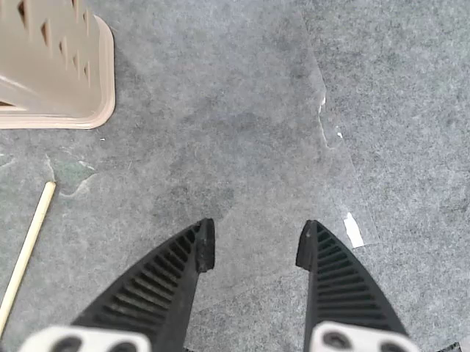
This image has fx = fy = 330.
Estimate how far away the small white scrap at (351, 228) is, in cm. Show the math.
True size ≈ 2.5 cm
Opposite edges: (347, 214), (358, 246)
Apparent size = √((358 - 347)² + (246 - 214)²) = 34 px
Depth = focal length · true size / apparent size = 330 · 2.5 / 34 = 24.3 cm
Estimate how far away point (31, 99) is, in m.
0.148
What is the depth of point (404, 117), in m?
0.245
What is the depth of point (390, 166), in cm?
24.4
